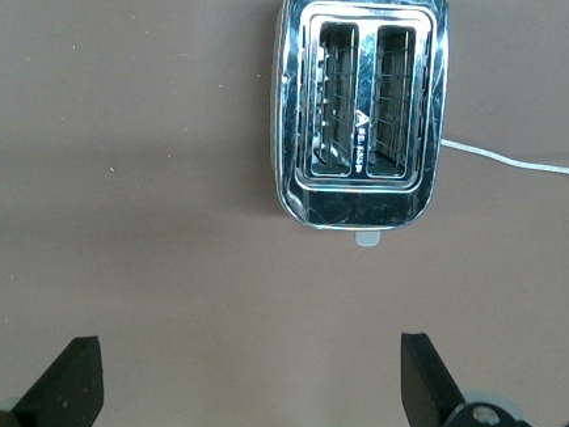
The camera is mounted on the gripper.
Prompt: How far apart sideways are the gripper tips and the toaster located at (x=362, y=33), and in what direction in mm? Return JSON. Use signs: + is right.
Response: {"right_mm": 82}

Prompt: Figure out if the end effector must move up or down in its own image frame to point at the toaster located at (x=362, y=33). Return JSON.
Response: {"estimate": "up"}

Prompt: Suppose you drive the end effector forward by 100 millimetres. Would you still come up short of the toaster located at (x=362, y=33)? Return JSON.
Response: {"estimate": true}

